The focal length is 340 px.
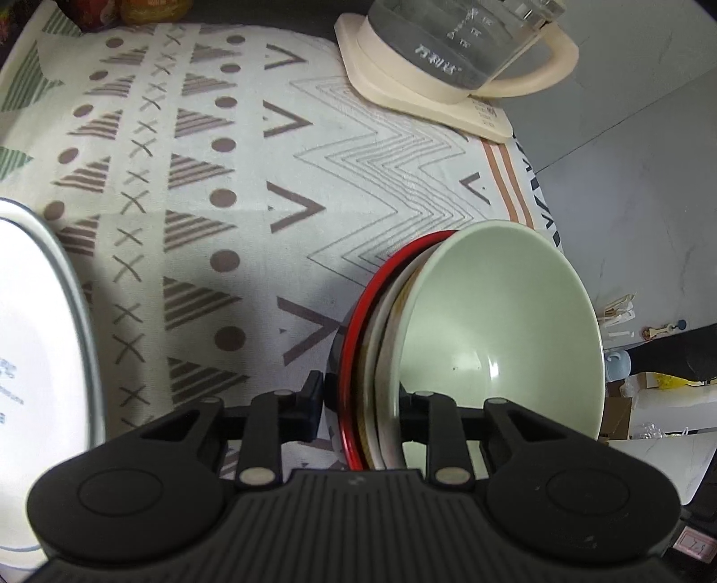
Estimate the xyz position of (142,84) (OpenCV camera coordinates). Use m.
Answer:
(-0.168, -0.169, 0.182)

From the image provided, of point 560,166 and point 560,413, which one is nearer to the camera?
point 560,413

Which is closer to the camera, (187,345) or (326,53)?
(187,345)

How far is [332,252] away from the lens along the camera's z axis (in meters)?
0.22

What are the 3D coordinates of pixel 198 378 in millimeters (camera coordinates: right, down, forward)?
(-86, 44, 165)

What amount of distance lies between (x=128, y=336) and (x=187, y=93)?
0.604 ft

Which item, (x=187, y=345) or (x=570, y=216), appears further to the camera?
(x=570, y=216)

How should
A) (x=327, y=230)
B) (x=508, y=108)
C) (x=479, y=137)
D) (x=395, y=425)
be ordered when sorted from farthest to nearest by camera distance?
(x=508, y=108)
(x=479, y=137)
(x=327, y=230)
(x=395, y=425)

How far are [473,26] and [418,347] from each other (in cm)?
25.3

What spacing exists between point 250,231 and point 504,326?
169 millimetres

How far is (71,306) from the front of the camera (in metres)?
0.10

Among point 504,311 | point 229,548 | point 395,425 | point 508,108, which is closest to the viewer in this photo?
point 229,548

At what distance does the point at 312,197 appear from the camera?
0.22 metres

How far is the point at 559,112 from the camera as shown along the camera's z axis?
570 mm

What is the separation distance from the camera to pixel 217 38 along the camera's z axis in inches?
8.59

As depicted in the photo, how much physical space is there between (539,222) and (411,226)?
0.20 m

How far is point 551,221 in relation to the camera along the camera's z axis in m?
0.36

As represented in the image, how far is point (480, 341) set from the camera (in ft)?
0.67

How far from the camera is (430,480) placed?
0.198 ft

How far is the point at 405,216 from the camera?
25.4 centimetres

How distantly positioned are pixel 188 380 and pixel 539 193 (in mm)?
432

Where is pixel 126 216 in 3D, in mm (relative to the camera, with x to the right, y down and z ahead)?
(-139, -50, 163)

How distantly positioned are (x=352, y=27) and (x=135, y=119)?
9.44 inches
